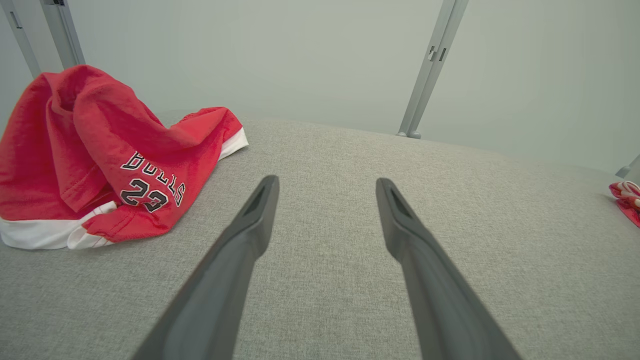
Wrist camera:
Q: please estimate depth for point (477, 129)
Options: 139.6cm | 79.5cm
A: 79.5cm
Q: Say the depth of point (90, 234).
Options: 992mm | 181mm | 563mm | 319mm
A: 181mm
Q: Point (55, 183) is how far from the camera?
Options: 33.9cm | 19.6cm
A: 19.6cm
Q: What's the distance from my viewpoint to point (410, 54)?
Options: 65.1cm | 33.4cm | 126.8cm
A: 65.1cm
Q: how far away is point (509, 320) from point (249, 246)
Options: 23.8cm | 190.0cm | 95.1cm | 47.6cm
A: 23.8cm
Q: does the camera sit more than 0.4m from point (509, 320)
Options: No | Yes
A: No
